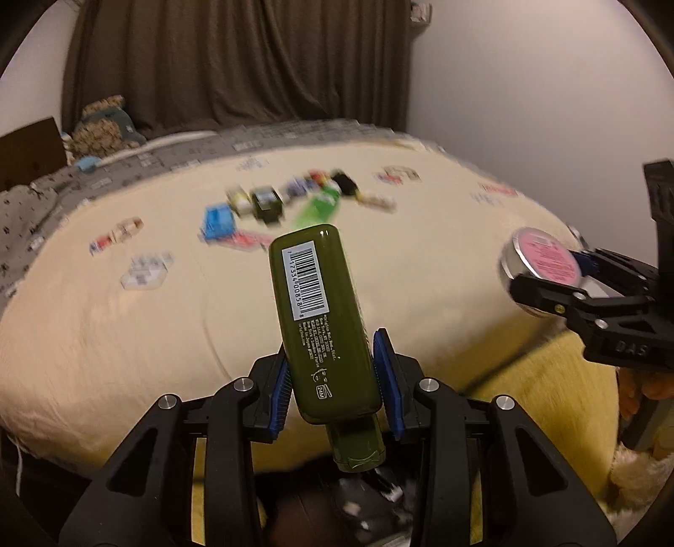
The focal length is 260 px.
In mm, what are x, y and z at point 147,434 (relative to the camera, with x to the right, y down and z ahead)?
(-52, 45, 46)

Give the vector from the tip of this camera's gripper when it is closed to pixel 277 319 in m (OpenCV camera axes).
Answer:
(-0.052, 0.009, 0.093)

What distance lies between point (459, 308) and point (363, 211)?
212 mm

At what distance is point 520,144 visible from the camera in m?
1.07

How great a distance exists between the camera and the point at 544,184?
1.02 meters

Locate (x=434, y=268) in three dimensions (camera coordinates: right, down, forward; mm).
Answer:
(114, -3, 288)

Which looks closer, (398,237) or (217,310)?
(217,310)

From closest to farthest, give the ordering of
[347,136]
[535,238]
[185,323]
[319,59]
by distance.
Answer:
[535,238] → [185,323] → [347,136] → [319,59]

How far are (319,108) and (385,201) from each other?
140.4 cm

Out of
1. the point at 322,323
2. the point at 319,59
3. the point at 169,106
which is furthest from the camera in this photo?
the point at 319,59

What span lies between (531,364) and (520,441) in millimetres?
403

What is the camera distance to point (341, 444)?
0.09 metres

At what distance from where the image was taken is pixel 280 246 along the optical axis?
0.333 ft

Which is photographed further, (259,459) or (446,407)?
(259,459)

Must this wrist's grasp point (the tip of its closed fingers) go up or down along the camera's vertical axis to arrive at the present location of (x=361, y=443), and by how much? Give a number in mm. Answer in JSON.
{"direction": "down", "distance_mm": 34}

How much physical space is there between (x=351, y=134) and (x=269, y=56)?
3.172 ft

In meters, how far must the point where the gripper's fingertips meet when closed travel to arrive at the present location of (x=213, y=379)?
0.13

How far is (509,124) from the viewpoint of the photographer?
107.9 centimetres

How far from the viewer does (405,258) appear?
0.981 feet

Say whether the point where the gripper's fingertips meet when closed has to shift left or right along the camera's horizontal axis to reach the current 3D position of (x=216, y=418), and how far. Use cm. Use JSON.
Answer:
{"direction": "left", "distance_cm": 3.3}

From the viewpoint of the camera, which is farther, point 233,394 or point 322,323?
point 322,323

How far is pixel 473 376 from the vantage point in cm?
35.6

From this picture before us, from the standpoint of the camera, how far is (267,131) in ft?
3.38

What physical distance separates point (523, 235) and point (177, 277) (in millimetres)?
335

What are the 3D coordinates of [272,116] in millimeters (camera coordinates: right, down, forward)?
(-410, -993, 1418)

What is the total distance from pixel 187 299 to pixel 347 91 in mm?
1854

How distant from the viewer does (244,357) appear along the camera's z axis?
198 mm
